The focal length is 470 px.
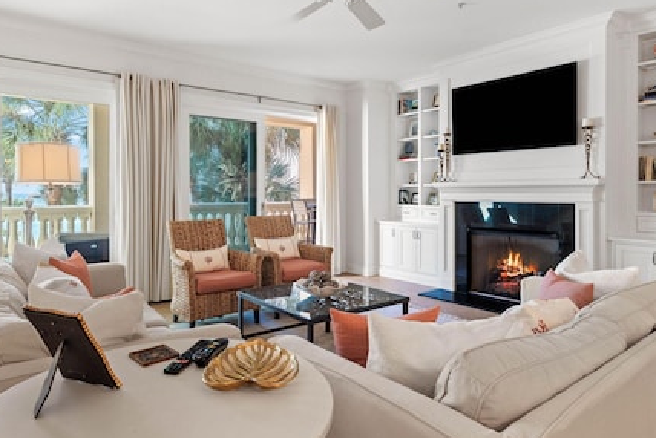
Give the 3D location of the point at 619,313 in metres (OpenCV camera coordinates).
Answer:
(0.94, 0.30, 1.53)

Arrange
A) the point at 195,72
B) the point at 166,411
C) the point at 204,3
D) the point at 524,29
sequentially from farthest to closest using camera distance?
the point at 195,72, the point at 524,29, the point at 204,3, the point at 166,411

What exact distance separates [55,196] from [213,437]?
4329 mm

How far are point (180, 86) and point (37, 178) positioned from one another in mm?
1827

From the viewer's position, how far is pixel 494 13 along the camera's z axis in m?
3.88

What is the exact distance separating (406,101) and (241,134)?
7.57 feet

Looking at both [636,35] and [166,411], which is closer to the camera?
[166,411]

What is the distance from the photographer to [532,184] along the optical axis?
4452mm

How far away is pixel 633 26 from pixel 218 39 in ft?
12.2

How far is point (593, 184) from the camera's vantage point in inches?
159

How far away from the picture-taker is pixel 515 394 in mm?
1053

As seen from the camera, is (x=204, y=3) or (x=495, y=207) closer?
(x=204, y=3)

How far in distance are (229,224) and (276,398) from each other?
465cm

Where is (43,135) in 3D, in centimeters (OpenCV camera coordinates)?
(-271, -80, 441)

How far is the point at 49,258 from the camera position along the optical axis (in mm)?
2881

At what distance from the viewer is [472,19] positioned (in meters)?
4.01

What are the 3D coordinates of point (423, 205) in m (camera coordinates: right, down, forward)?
(1.25, -0.17, 6.12)

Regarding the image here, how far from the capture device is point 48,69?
4.20 m

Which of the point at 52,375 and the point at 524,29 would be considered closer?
the point at 52,375

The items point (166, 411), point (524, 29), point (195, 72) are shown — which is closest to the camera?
point (166, 411)

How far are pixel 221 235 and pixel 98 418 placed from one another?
3.53m

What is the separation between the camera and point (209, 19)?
13.0 ft

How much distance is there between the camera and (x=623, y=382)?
1.19 m
